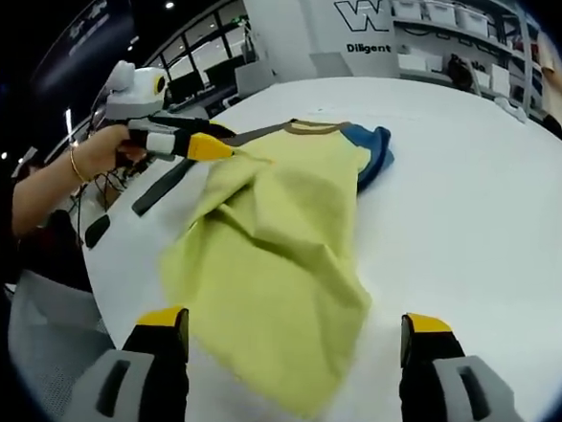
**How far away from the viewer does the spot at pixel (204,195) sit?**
0.254 meters

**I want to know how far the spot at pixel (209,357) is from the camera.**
0.123 meters

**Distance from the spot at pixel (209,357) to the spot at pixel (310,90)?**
0.805 meters

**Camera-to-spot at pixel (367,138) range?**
0.283 meters

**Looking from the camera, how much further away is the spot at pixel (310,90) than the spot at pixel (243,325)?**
0.524 meters

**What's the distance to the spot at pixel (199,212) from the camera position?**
0.231 meters

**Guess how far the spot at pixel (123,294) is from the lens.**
0.195 meters

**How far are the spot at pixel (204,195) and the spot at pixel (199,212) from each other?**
0.033 meters

